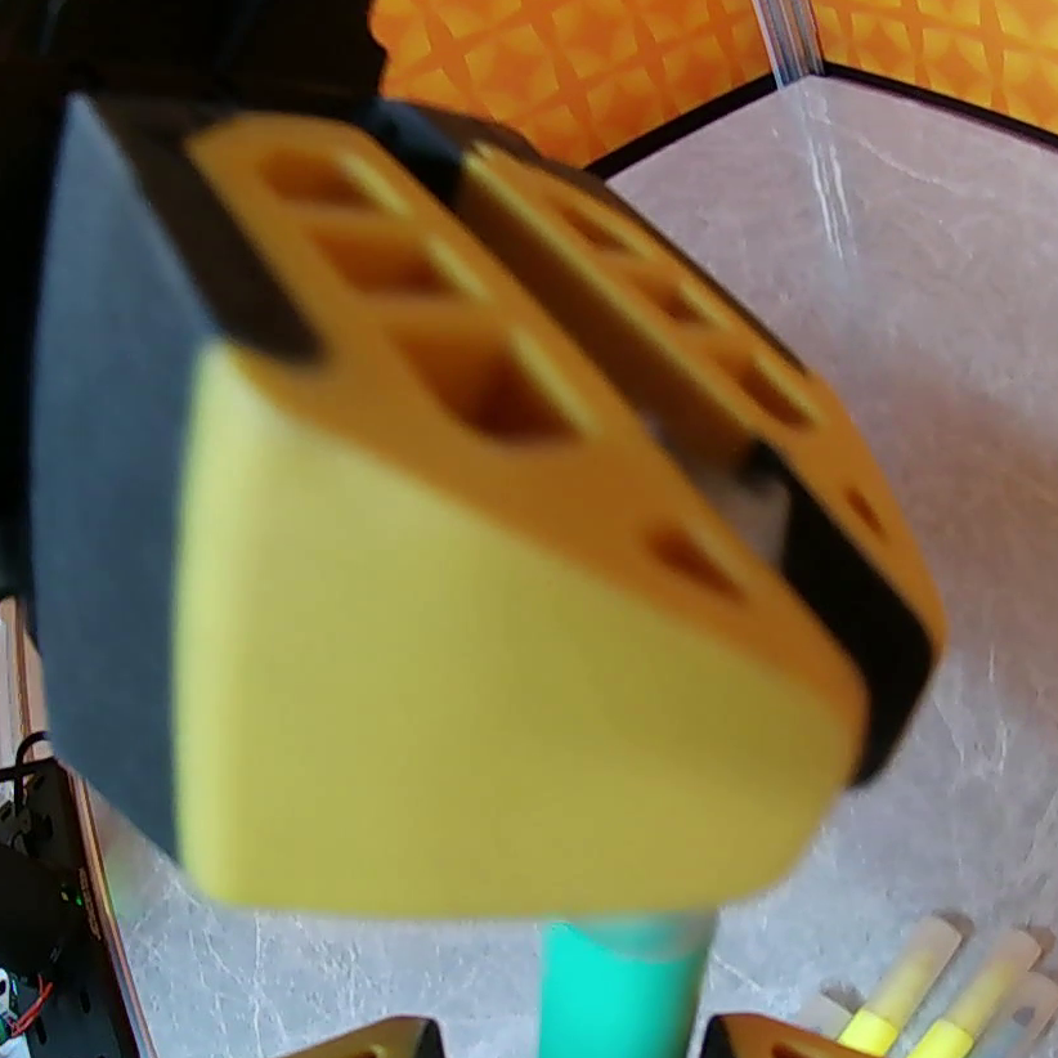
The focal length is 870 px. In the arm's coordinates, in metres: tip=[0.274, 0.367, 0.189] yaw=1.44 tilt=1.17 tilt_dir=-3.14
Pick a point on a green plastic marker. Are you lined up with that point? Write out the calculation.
Green plastic marker: at (619, 982)
Going straight down, the gripper lands at: (572, 1031)
Offset right in the image ≈ 0.011 m
Offset up in the image ≈ 0.000 m
Image right, in the arm's axes = (cos(yaw), sin(yaw)) = (cos(1.44), sin(1.44)) = (0.130, 0.991)
Image up, in the arm's axes = (-sin(yaw), cos(yaw)) = (-0.991, 0.130)
Move = offset right · image right + offset up · image up = 0.011 · (0.130, 0.991) + 0.000 · (-0.991, 0.130) = (0.001, 0.011) m
New position = tip + move = (0.274, 0.367) + (0.001, 0.011) = (0.275, 0.378) m
Length of the move = √(0.001² + 0.011²) = 0.011 m
Lined up (within 0.02 m)? 0.011 < 0.02, so yes
